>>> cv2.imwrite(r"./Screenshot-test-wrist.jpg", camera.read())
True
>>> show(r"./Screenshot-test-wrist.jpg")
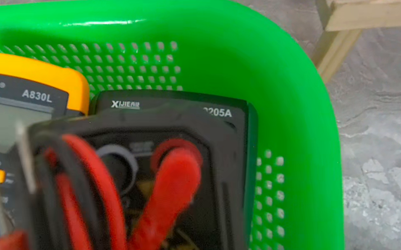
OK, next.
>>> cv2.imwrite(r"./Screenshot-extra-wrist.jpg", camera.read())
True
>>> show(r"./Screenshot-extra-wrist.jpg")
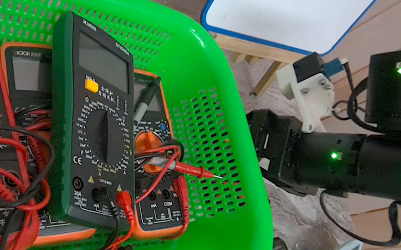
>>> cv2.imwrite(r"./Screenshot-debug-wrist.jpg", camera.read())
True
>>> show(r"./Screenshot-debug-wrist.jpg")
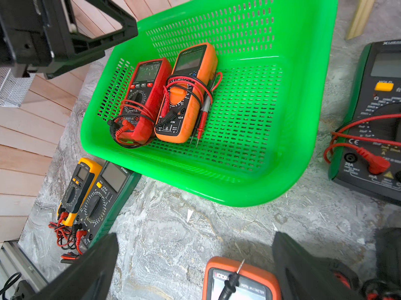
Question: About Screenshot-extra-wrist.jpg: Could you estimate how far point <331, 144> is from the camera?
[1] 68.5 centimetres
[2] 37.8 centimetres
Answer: 2

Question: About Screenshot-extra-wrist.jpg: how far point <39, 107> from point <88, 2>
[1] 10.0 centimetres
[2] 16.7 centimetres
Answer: 1

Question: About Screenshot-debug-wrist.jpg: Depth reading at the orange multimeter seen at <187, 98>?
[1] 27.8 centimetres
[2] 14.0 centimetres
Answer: 1

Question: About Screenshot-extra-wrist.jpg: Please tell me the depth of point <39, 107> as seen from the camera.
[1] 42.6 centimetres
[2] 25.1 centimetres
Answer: 2

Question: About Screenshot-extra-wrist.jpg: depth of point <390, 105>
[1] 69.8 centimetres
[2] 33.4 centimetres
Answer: 2

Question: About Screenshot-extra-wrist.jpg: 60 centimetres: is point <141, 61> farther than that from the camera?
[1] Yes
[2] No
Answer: 2

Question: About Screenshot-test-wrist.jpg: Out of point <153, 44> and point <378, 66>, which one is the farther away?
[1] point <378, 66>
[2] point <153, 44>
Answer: 1

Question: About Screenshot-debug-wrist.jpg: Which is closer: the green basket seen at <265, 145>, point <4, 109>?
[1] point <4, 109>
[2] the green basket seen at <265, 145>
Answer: 2

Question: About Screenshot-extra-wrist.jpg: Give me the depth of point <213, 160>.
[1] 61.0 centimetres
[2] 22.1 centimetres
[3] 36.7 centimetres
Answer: 3

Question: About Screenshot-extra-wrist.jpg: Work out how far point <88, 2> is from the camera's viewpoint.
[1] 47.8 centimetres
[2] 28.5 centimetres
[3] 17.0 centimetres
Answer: 2

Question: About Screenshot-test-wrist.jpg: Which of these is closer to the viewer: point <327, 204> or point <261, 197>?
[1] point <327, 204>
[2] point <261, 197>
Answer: 1

